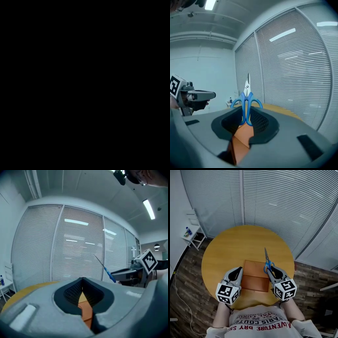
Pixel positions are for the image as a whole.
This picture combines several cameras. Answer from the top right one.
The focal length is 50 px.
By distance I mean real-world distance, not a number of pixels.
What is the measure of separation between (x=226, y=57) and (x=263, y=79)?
173.8cm

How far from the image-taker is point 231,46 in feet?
5.785

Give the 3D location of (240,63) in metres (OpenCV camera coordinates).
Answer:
(-0.415, -0.657, 1.467)

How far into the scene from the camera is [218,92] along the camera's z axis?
4.891ft

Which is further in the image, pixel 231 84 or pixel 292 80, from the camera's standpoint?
pixel 231 84

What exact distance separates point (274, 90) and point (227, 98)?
166.9 cm

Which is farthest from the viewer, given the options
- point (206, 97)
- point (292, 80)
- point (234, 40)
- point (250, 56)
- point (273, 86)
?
point (234, 40)

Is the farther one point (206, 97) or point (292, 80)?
point (292, 80)

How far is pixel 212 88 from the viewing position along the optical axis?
1.353m

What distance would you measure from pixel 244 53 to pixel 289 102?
1544mm

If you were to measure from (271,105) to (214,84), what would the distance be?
1792mm

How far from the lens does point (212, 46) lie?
1230 mm

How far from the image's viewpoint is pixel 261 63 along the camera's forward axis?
3.128ft

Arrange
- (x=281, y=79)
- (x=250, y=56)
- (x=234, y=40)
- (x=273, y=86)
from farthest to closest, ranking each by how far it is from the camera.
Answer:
1. (x=234, y=40)
2. (x=250, y=56)
3. (x=273, y=86)
4. (x=281, y=79)

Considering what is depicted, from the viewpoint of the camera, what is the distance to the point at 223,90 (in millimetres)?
1594

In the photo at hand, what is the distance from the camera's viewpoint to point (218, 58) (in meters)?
1.446

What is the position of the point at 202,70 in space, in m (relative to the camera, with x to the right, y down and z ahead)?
(-1.695, -0.463, 1.094)

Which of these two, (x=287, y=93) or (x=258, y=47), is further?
(x=258, y=47)

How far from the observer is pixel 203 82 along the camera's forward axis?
3.747 ft

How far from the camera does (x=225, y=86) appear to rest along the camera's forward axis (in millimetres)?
1665

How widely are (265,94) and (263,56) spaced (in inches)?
29.74

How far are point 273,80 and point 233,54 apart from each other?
1896 millimetres

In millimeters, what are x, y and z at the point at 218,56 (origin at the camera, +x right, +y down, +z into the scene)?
(-1316, -1077, 1443)
